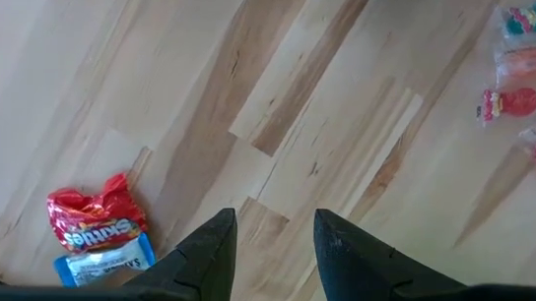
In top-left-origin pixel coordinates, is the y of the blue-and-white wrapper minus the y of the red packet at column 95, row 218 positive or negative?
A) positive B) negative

A

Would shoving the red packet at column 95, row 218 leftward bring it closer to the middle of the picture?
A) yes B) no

B

